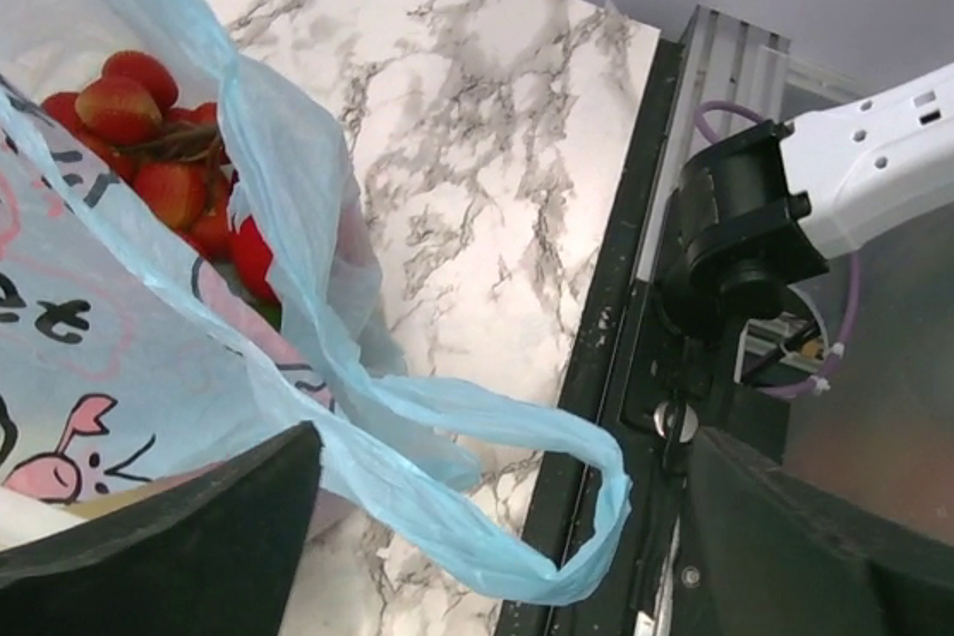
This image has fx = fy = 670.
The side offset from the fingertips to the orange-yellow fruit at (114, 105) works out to 21.7 centimeters left.
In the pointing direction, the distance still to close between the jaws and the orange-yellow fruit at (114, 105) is 25.1 centimeters.
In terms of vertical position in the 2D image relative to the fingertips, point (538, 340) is further up.
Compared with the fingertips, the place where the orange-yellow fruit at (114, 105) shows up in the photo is higher.
